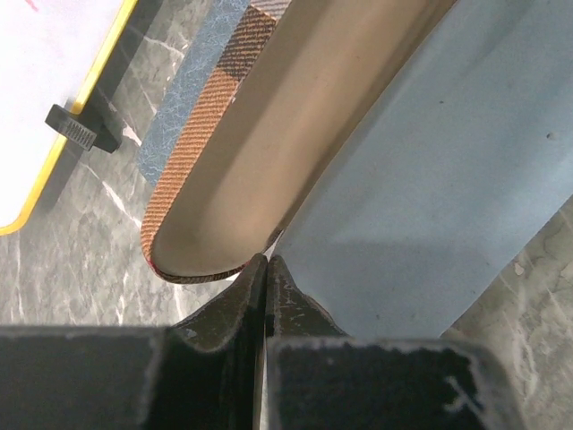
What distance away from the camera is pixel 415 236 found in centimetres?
13.9

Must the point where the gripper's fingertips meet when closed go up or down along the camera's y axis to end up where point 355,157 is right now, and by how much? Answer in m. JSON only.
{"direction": "up", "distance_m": 0.040}

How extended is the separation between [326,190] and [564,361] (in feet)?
0.310

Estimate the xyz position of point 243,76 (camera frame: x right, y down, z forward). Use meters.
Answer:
(-0.011, -0.034, 0.094)

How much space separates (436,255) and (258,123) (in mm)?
77

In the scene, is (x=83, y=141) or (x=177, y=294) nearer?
(x=177, y=294)

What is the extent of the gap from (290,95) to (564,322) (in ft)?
0.373

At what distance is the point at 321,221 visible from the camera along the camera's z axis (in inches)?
5.94

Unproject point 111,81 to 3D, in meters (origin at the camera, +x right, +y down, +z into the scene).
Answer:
(-0.119, -0.091, 0.262)

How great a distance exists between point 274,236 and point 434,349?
0.414 ft

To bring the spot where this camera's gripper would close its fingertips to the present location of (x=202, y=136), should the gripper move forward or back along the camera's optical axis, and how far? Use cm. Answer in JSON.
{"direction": "back", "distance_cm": 5.0}

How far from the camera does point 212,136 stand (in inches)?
3.96

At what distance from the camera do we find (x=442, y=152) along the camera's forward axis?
133 millimetres

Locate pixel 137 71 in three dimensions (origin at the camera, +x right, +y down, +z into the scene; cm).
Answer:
(-9.6, -9.3, 24.8)

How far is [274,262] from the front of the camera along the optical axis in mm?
134

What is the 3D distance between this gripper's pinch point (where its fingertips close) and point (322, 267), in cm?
2.1

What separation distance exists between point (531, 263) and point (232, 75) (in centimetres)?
11.0

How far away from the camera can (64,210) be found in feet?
0.922

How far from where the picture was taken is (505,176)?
126 millimetres

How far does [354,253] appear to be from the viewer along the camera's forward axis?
0.147 m

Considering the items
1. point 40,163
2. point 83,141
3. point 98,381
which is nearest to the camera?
point 98,381

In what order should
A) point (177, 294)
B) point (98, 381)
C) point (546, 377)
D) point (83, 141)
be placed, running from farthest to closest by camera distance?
point (83, 141), point (177, 294), point (546, 377), point (98, 381)

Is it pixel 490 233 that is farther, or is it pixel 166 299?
pixel 166 299

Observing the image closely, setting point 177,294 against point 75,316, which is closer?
point 177,294

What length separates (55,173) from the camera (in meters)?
0.291

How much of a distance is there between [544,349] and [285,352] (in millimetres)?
125

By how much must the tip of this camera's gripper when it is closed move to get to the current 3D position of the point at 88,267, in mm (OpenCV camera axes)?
(-127, 17, 110)
